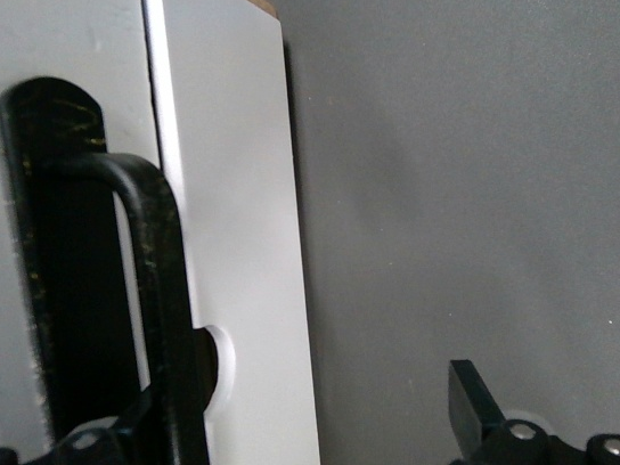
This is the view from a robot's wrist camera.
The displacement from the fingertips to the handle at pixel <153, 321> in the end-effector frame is 4 centimeters left, 4 centimeters up and 4 centimeters back.
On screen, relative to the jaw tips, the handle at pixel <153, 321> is higher.
